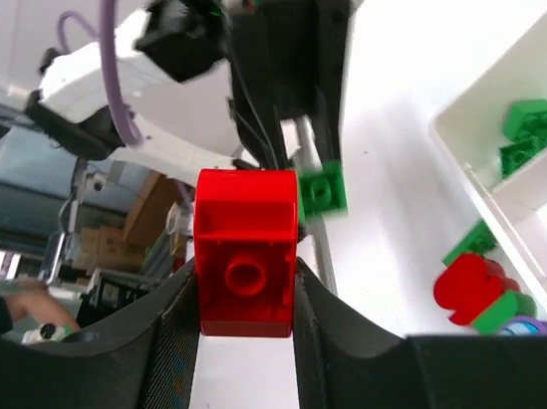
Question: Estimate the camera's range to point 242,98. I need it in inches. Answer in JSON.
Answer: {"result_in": 11.0}

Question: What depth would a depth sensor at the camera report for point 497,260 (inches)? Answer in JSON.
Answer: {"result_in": 15.1}

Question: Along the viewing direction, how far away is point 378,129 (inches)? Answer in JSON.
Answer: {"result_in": 23.6}

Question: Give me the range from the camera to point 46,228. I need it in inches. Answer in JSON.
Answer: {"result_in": 172.3}

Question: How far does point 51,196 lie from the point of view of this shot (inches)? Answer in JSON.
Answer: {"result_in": 174.7}

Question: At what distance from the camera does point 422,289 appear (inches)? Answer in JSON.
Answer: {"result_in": 17.6}

